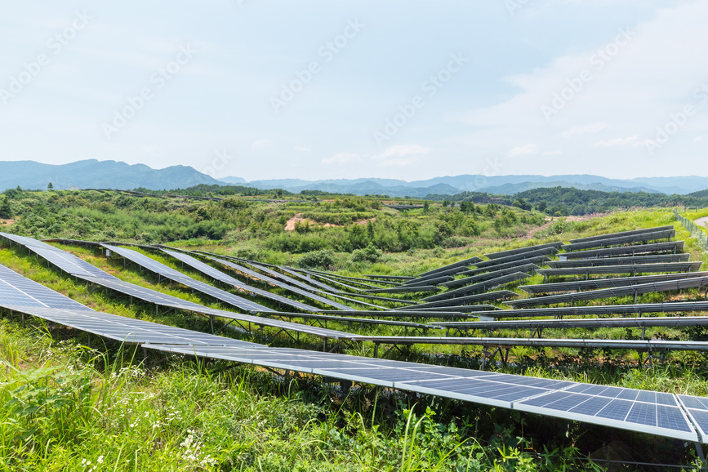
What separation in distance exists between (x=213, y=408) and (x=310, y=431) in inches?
59.3

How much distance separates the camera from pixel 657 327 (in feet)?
33.4

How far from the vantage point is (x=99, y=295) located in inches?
587

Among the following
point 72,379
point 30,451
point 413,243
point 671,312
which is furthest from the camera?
point 413,243

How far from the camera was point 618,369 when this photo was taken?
7.69 meters

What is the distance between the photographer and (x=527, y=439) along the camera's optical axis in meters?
4.29

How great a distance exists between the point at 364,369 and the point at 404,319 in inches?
418

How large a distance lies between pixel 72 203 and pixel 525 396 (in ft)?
279

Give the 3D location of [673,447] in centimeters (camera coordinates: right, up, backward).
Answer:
(394, -260, -413)

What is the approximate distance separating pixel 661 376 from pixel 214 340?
9827 mm

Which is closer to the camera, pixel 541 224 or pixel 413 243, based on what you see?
pixel 413 243

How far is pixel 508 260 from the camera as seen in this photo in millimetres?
22454

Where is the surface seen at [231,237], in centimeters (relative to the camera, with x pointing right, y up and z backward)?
(-1914, -18, -5425)

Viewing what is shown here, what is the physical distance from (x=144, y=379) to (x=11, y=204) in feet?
224

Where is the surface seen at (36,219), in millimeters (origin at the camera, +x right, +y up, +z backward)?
(-41418, 2204, -45870)

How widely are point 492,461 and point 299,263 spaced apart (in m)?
33.2

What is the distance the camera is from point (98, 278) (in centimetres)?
1521

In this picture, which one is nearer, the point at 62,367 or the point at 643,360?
the point at 62,367

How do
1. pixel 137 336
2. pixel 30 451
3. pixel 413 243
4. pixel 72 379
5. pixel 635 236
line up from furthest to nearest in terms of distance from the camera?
1. pixel 413 243
2. pixel 635 236
3. pixel 137 336
4. pixel 72 379
5. pixel 30 451

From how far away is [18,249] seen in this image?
63.1 ft

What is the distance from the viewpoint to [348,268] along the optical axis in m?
35.6

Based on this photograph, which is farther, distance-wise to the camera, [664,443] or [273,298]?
[273,298]

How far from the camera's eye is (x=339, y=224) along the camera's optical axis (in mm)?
58515
